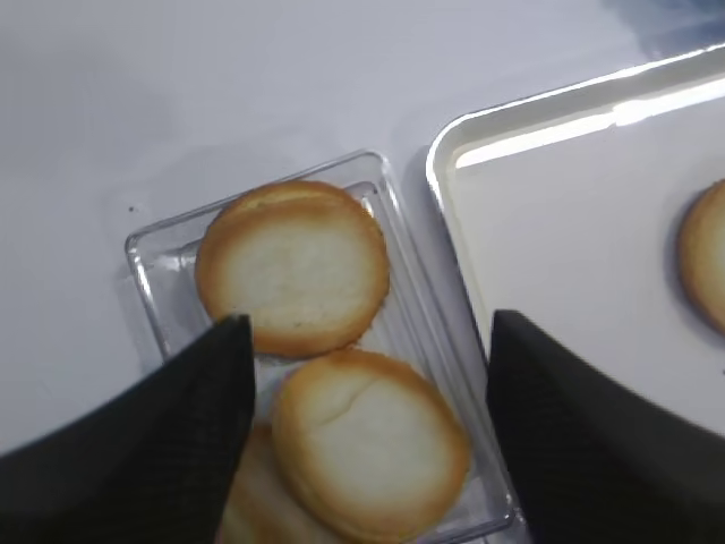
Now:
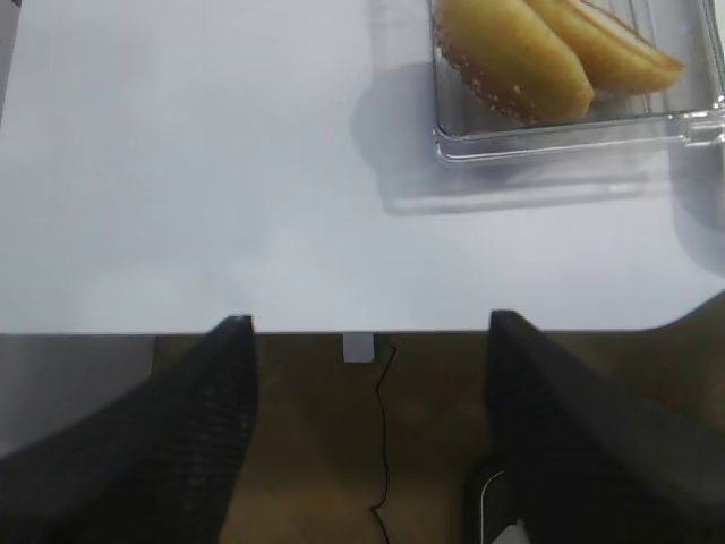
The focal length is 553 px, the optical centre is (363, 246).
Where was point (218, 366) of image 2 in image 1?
on the gripper
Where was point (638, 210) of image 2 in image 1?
out of view
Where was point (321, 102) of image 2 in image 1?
hidden
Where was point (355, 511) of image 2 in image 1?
out of view
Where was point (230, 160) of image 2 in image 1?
out of view
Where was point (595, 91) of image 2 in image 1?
out of view
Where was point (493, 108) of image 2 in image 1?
out of view
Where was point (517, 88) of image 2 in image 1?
out of view
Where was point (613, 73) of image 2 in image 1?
out of view
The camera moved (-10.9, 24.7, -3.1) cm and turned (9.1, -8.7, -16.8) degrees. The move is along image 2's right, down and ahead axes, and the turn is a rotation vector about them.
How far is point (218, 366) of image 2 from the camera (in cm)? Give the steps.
Same point in image 1: it moves with the camera, so can't triangulate
Depth by eye ~ 9.7 cm
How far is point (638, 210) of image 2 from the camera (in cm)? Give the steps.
Same point in image 1: out of view, so can't triangulate
Depth by eye ~ 29.4 cm
